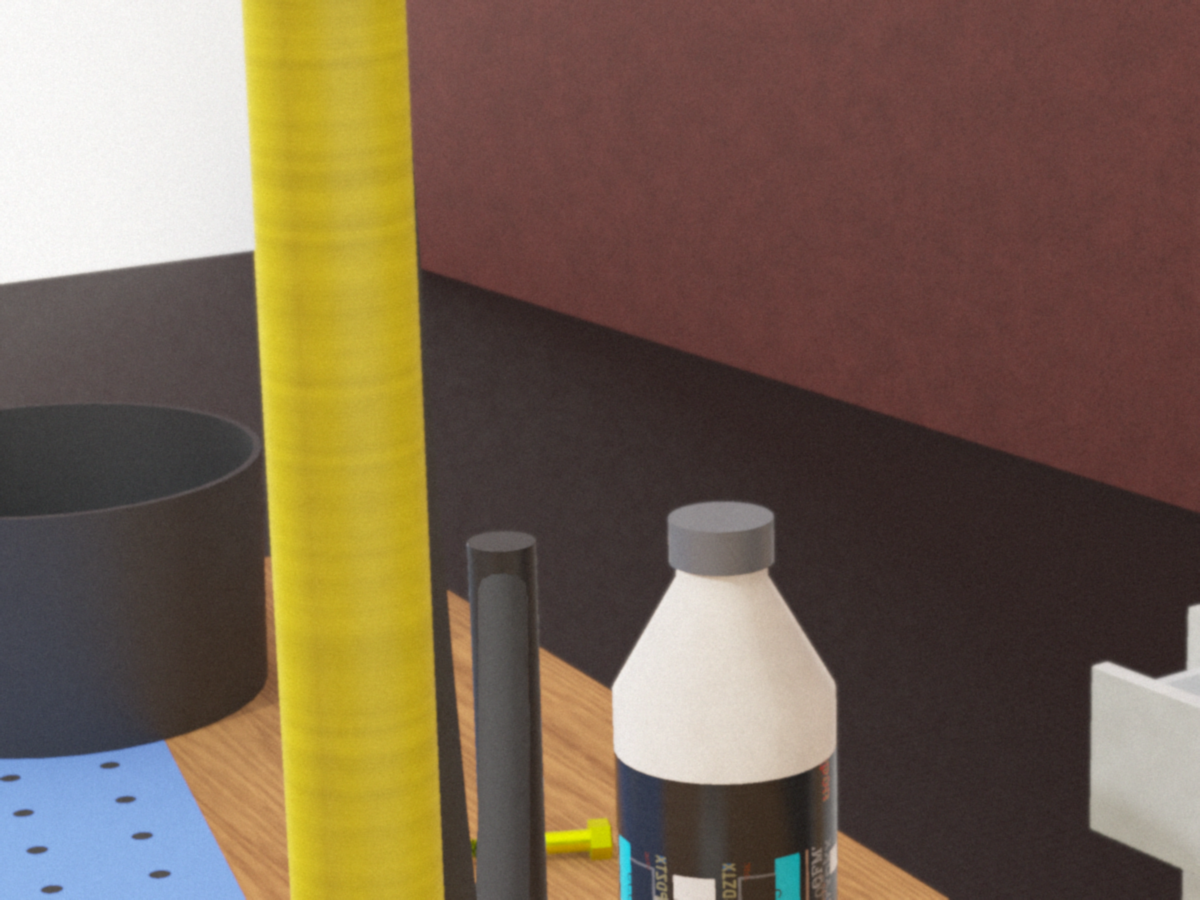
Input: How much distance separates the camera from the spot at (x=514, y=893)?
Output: 26 in from the camera.
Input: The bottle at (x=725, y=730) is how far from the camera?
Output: Close to 37 in.
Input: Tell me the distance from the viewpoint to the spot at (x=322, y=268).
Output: That's 10 in.
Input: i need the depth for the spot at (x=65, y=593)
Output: Somewhere near 49 in.
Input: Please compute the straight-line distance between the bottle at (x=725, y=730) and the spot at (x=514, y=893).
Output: It's about 11 in.
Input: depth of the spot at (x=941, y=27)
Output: It's roughly 180 in from the lens.
